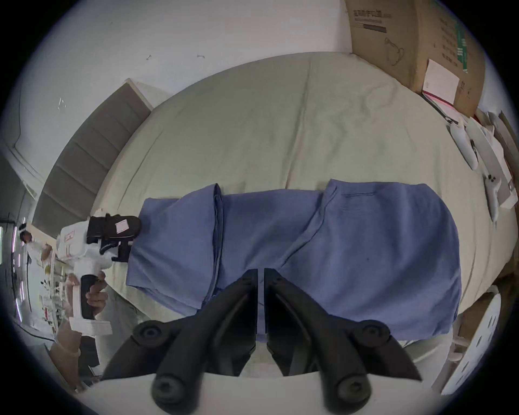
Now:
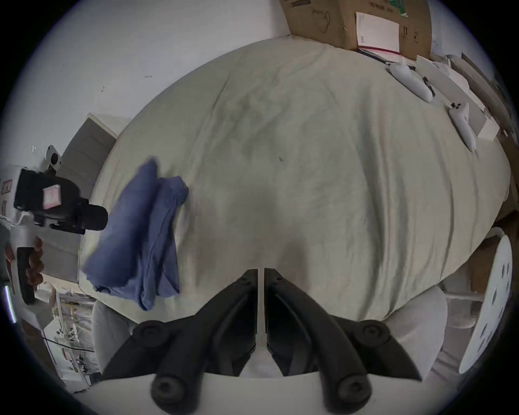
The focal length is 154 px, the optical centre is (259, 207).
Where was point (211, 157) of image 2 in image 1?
[315, 173]
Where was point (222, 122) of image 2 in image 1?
[319, 136]
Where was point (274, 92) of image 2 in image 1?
[366, 122]
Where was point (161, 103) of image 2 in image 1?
[215, 88]
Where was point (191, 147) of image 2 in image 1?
[283, 152]
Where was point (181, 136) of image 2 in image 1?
[263, 134]
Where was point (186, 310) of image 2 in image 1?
hidden
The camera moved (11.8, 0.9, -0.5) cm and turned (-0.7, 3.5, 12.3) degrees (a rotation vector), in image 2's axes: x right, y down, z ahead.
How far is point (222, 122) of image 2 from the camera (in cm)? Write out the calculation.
Same point in image 1: (319, 136)
Lens distortion: too large to triangulate
Depth by eye ≈ 22.8 cm
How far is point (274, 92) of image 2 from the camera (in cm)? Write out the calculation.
Same point in image 1: (366, 122)
Lens distortion: too large to triangulate
Depth by eye ≈ 22.1 cm
